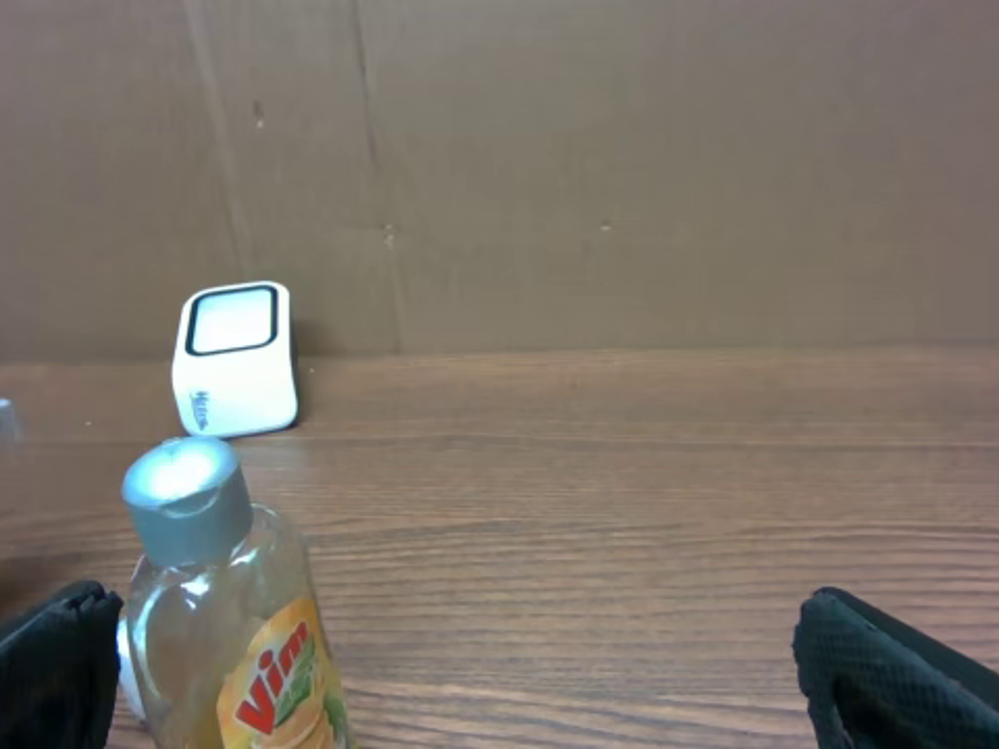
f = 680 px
<question>Say whether the bottle is less than 13 inches from the pincer tips.
1) No
2) Yes</question>
<answer>2)</answer>
